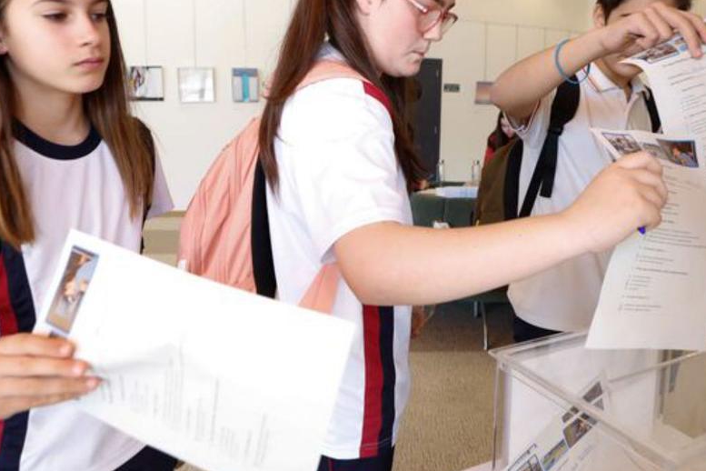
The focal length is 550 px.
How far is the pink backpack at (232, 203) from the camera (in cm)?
84.1
